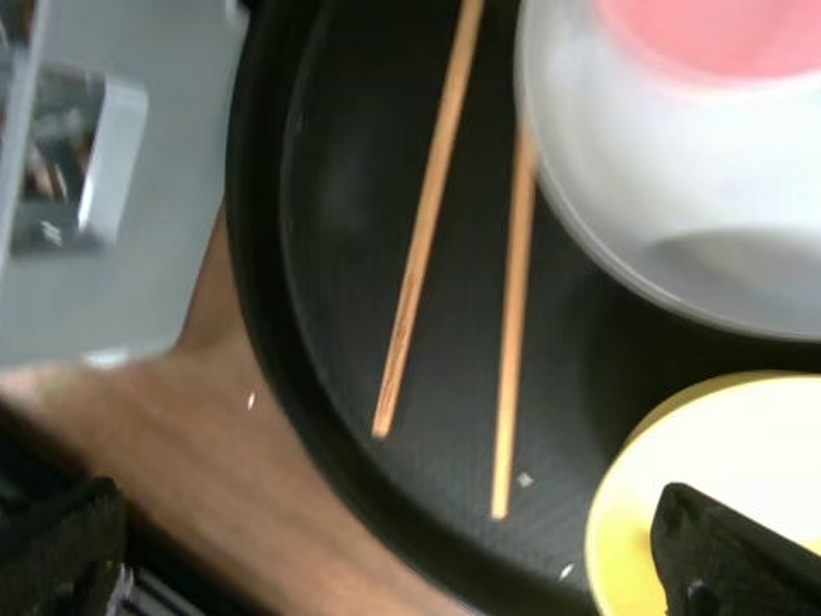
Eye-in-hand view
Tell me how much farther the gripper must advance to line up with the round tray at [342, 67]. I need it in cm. Around 17.6 cm.
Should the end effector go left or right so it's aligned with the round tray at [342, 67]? Left.
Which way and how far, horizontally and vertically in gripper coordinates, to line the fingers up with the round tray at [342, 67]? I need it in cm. 1.9 cm to the left, then 6.6 cm up.
